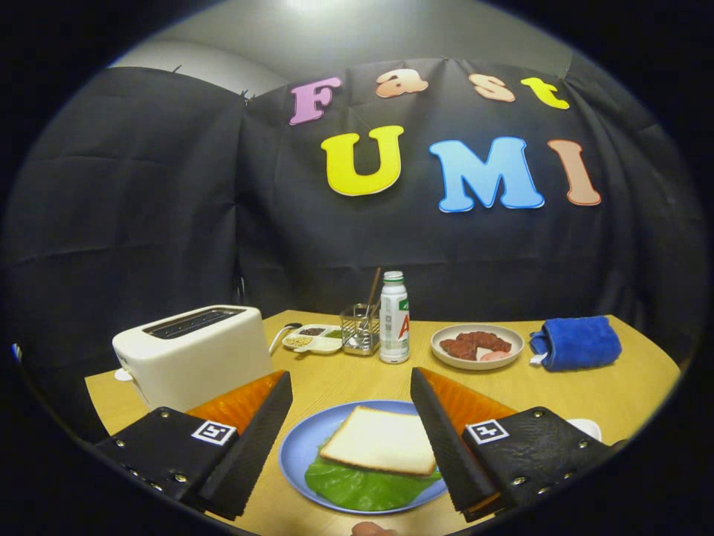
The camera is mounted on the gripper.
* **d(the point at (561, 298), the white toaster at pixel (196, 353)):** 93.1 centimeters
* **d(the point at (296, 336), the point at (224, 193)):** 85.6 centimeters
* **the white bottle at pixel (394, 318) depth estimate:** 44.3 centimeters
